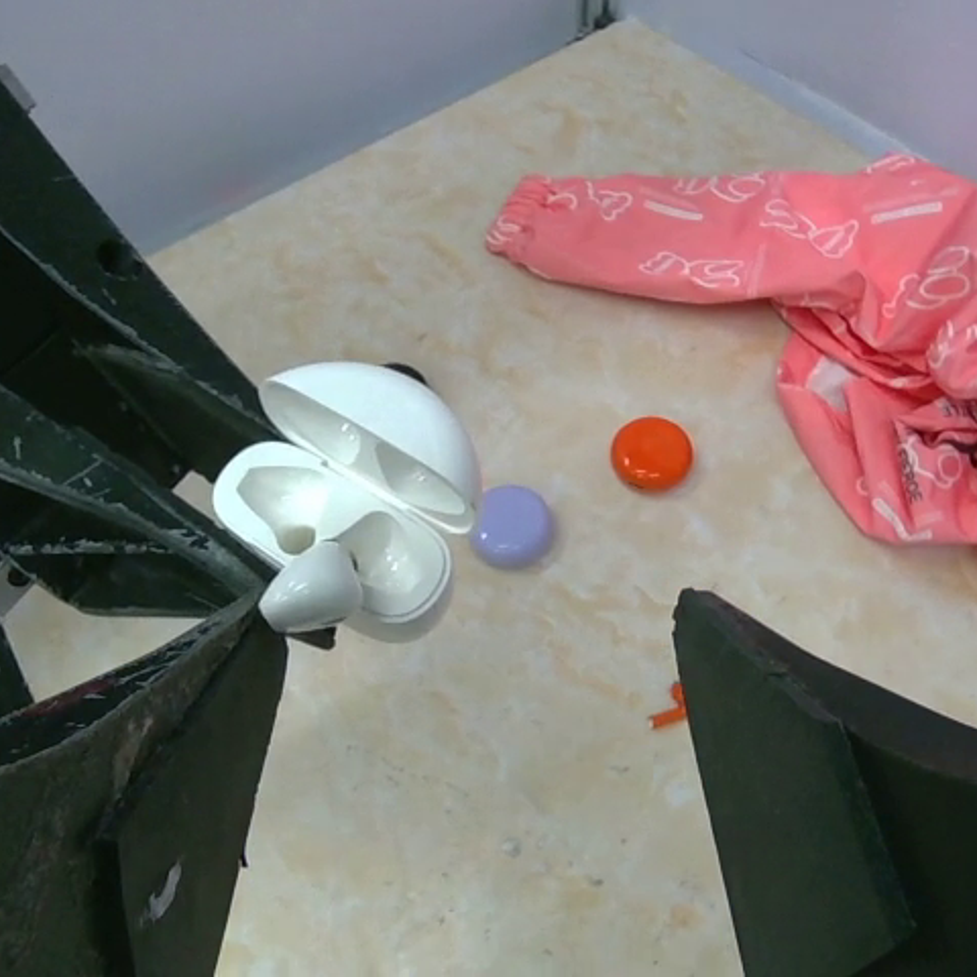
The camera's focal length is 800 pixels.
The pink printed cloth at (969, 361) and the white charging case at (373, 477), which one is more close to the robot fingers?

The white charging case sits closer.

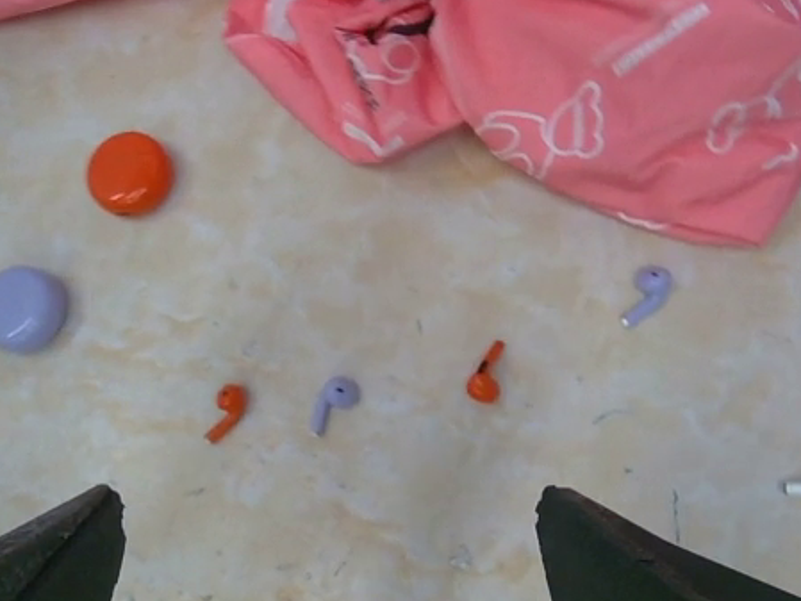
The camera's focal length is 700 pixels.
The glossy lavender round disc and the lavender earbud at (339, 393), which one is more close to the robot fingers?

The lavender earbud sits closer.

